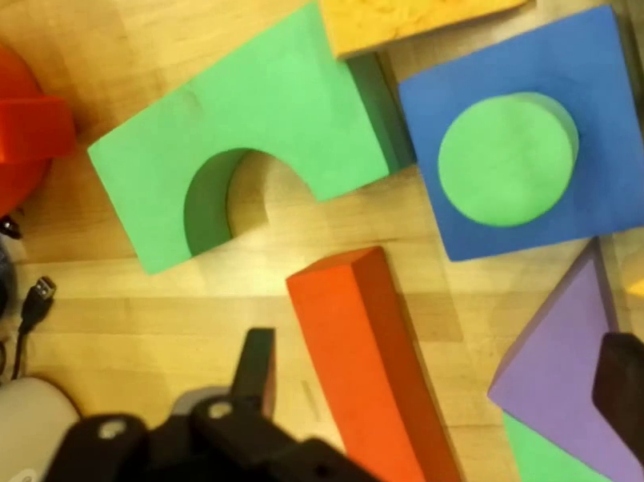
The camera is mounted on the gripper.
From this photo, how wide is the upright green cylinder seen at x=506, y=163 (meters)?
0.04

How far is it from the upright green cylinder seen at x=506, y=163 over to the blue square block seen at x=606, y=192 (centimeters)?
5

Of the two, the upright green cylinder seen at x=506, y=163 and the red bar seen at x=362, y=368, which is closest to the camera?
upright green cylinder

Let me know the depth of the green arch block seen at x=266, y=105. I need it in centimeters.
25

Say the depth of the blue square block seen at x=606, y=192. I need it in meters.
0.20

